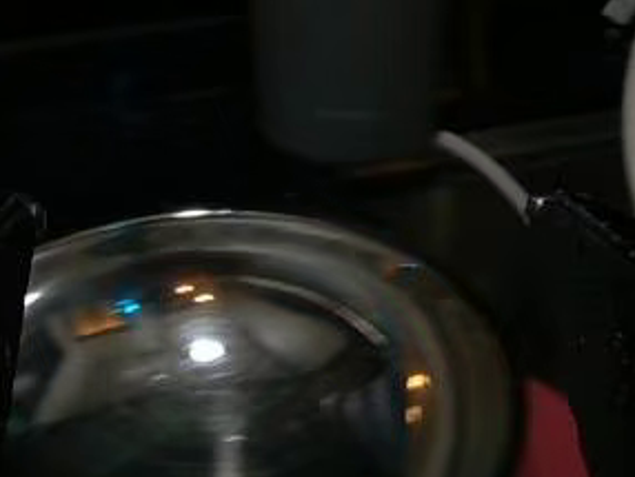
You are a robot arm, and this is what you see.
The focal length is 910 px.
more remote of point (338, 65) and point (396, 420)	point (338, 65)
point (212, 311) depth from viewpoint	28.3 centimeters
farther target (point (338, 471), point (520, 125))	point (520, 125)
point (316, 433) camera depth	26.0 centimeters
